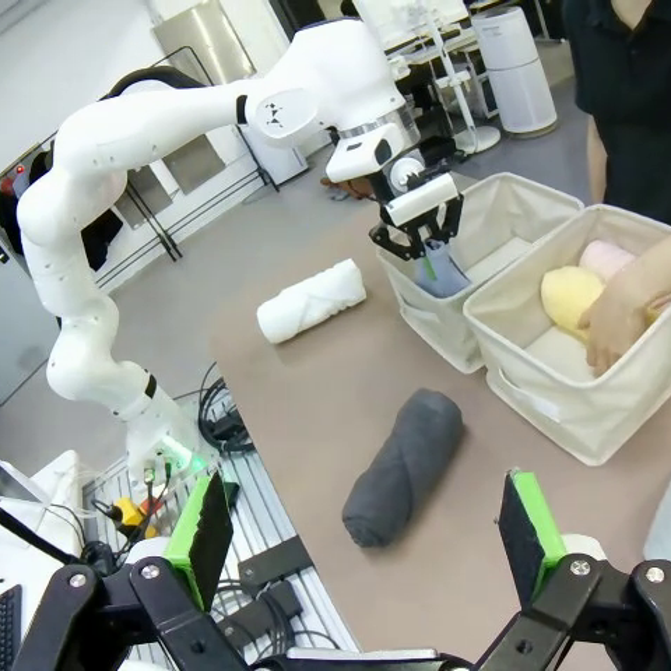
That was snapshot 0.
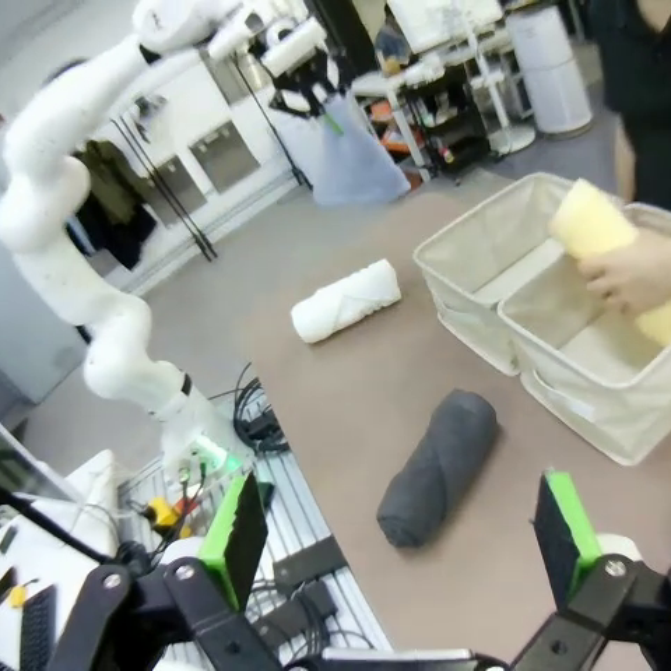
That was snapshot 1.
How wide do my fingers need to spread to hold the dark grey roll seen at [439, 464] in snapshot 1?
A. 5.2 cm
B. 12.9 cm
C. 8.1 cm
C. 8.1 cm
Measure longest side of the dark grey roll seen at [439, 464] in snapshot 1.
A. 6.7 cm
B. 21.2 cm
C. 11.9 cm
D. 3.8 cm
B. 21.2 cm
